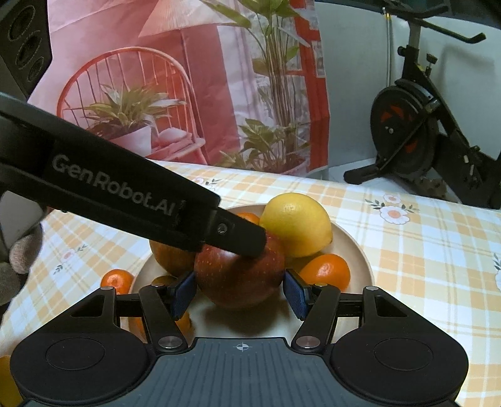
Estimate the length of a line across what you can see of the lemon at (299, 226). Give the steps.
Real size ≈ 5.7 cm
Endpoints: (275, 197), (320, 250)
Apparent size = √((320 − 275)² + (250 − 197)²) = 70 px
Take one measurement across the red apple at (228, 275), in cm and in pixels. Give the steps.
Real size ≈ 5.1 cm
Endpoints: (197, 282), (284, 264)
Apparent size = √((284 − 197)² + (282 − 264)²) = 89 px
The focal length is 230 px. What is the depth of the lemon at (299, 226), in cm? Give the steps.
Distance = focal length × real size ÷ apparent size = 230 × 5.7 ÷ 70 = 18.7 cm
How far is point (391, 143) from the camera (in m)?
0.97
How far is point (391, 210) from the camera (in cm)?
23.9
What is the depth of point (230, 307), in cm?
12.8
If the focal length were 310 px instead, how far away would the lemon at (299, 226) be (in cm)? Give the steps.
Distance = focal length × real size ÷ apparent size = 310 × 5.7 ÷ 70 = 25.2 cm
